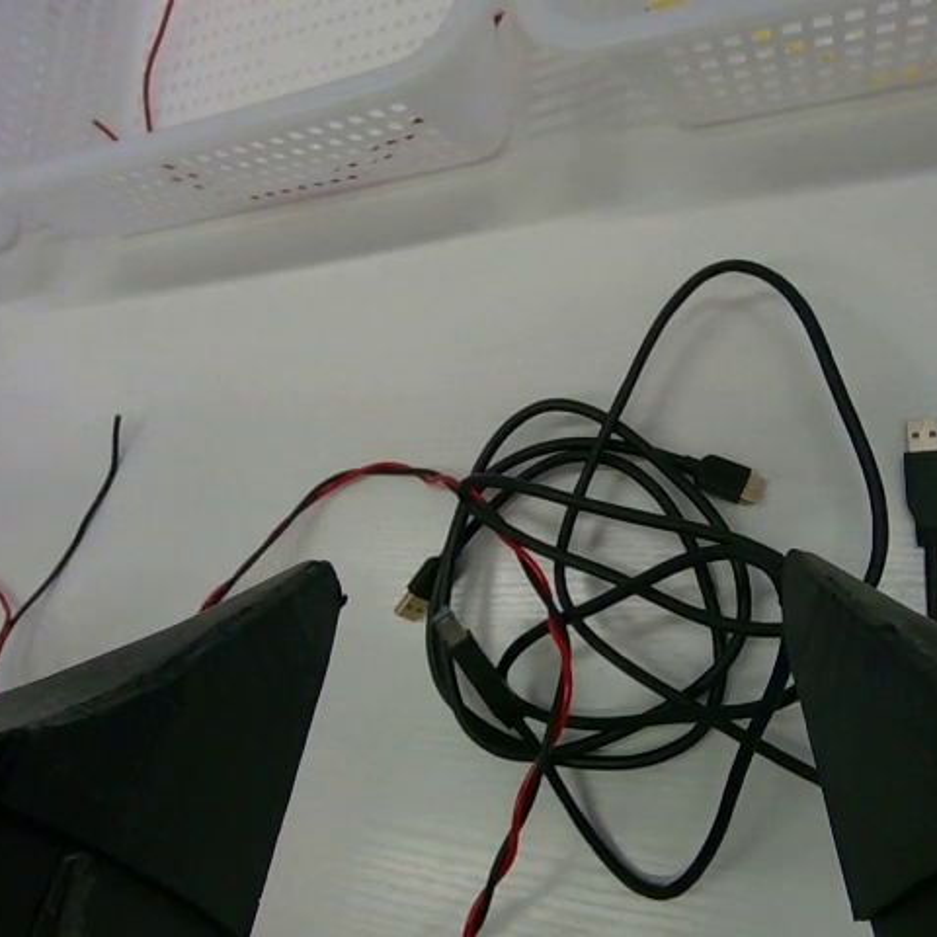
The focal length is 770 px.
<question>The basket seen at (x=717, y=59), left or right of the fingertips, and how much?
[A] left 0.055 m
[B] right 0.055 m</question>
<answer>B</answer>
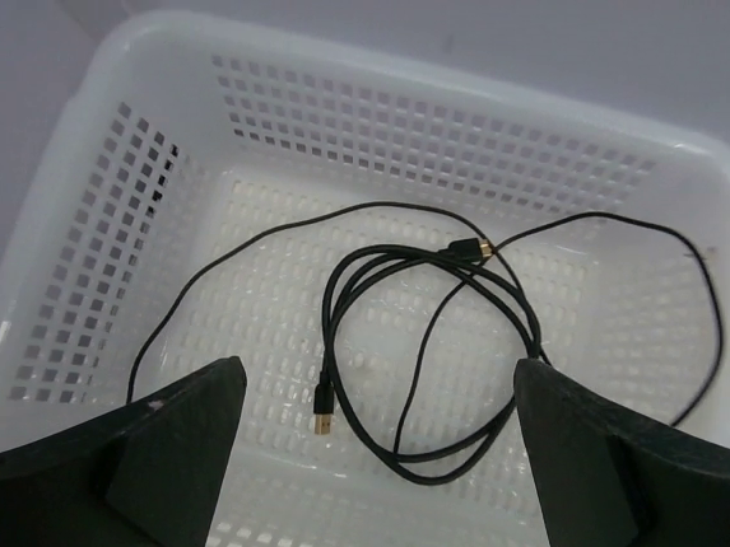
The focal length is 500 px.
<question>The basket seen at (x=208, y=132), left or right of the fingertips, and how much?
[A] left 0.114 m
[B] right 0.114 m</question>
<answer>A</answer>
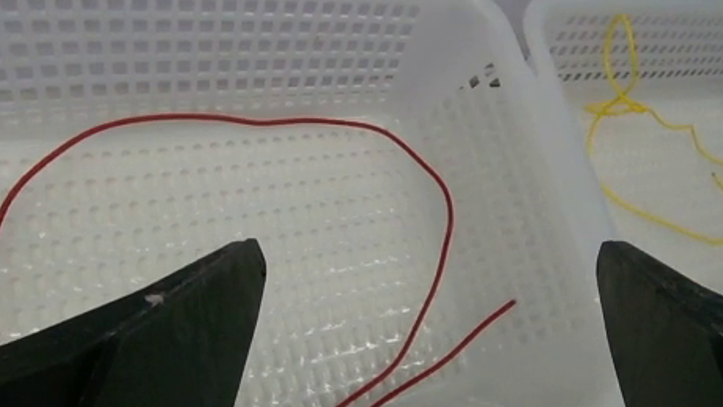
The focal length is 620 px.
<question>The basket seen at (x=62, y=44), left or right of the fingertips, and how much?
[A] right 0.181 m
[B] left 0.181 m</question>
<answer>B</answer>
